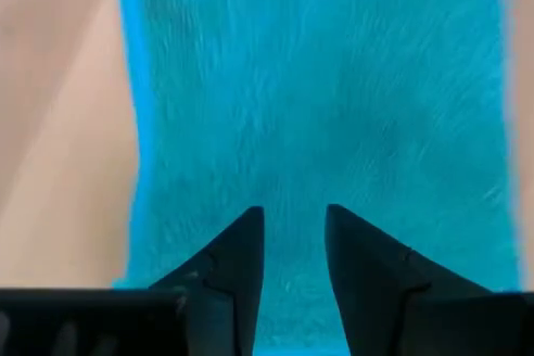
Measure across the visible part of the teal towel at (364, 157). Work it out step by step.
True span ≈ 15.0 cm
Edges: (141, 159), (507, 156)
Span in pixels = √((507 - 141)² + (159 - 156)²) = 366 px
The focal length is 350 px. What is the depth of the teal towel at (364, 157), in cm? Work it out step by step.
Distance from the camera = focal length × true span / span in pixels = 350 × 15.0 / 366 = 14.3 cm
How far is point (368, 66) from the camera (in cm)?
14.4
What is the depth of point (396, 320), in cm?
6.2
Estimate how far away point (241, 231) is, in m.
0.085
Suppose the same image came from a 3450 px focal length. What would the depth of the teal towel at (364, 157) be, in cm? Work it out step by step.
Distance from the camera = focal length × true span / span in pixels = 3450 × 15.0 / 366 = 141.4 cm
